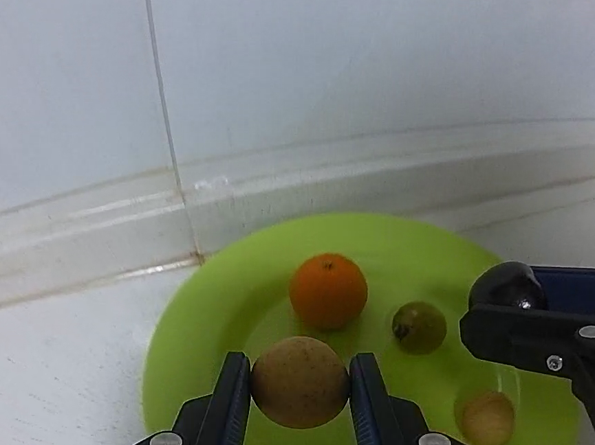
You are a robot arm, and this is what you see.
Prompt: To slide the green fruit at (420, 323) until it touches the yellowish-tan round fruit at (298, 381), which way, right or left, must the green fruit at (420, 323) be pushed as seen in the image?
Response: left

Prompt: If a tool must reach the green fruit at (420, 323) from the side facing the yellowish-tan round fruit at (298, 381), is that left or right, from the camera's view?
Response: left

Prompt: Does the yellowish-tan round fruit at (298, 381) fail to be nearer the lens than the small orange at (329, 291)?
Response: no

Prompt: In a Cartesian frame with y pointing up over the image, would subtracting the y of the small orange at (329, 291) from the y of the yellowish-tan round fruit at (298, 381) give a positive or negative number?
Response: negative

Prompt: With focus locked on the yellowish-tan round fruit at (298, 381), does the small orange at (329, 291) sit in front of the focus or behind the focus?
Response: behind the focus

